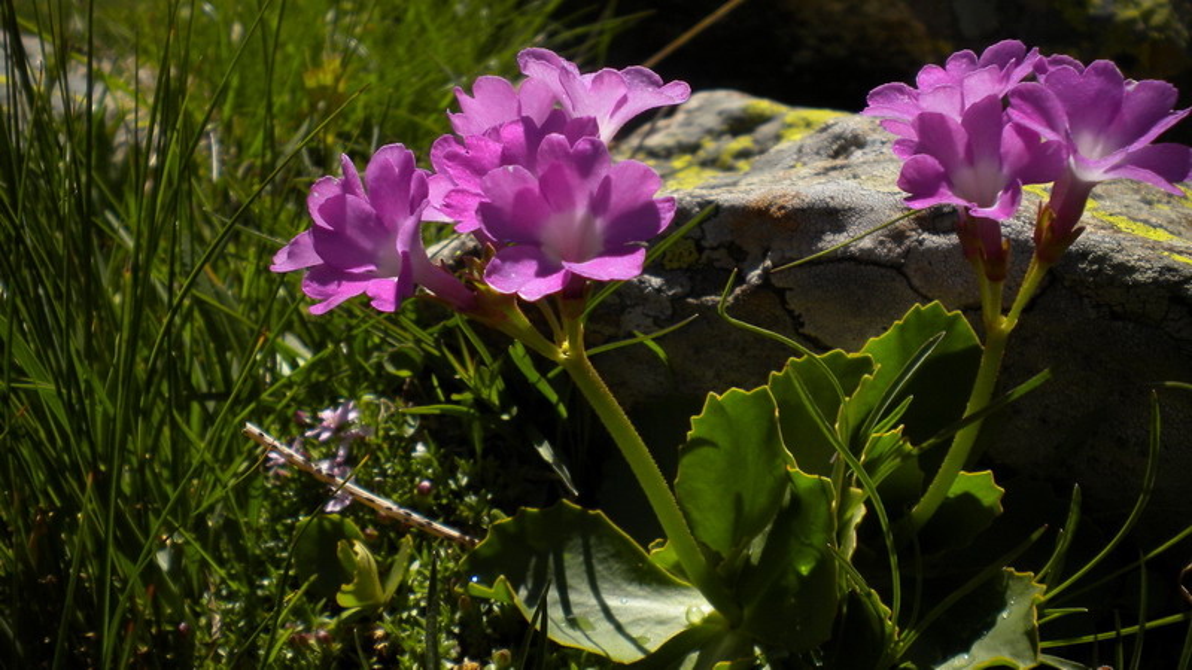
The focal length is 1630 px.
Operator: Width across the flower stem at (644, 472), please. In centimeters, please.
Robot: approximately 0.3cm
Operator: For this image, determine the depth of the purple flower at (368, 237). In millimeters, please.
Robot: approximately 212mm
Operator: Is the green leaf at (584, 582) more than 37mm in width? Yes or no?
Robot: no
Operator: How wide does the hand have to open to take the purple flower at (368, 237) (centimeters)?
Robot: approximately 2.5cm
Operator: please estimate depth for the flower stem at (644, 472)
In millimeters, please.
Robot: approximately 230mm
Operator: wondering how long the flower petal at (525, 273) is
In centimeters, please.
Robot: approximately 1.0cm
